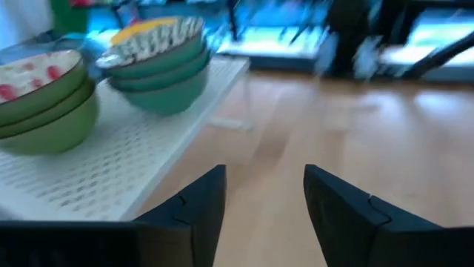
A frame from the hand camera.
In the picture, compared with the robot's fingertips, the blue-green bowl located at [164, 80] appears higher.
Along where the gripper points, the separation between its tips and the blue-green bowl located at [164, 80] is 13.9cm.
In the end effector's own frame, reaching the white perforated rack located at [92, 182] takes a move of 14.8cm to the left, 6.2cm down and 9.8cm forward.
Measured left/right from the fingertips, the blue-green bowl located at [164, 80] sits 8.3cm to the left.
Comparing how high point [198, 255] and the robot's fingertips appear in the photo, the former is lower.
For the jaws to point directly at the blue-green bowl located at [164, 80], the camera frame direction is up.
